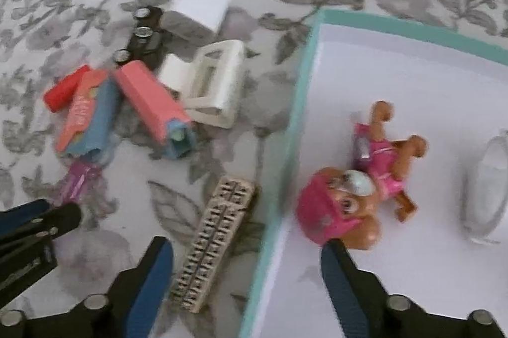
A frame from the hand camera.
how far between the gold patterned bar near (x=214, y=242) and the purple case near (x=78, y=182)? ~12.0 cm
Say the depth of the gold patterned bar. ~15.9 cm
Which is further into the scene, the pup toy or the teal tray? The teal tray
